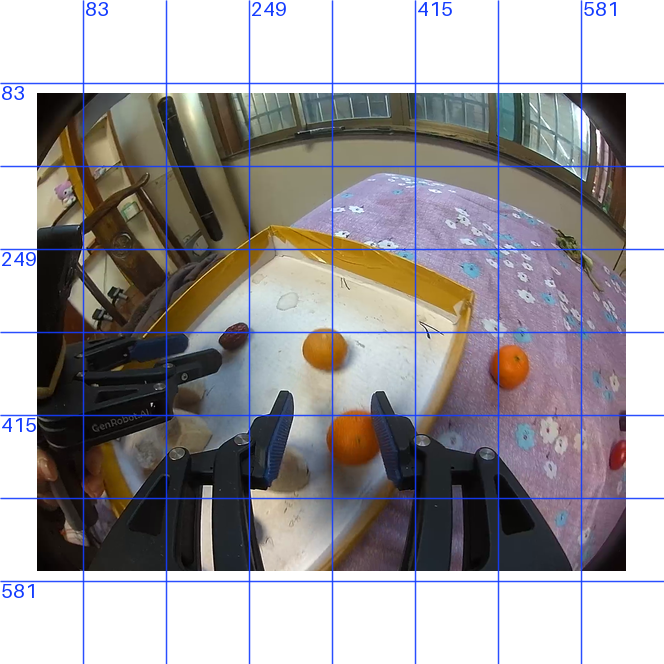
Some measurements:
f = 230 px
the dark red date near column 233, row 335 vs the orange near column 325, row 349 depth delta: 3.0 centimeters.
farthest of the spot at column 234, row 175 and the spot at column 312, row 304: The spot at column 234, row 175.
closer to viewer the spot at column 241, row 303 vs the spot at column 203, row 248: The spot at column 241, row 303.
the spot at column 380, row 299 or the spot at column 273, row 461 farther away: The spot at column 380, row 299.
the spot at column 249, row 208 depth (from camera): 161.0 centimeters.
